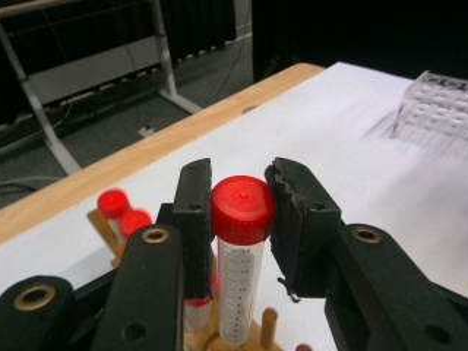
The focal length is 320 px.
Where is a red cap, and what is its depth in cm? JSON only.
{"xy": [243, 208], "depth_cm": 8.7}
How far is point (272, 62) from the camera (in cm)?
157.2
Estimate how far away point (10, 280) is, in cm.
32.9
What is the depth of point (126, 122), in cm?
180.4
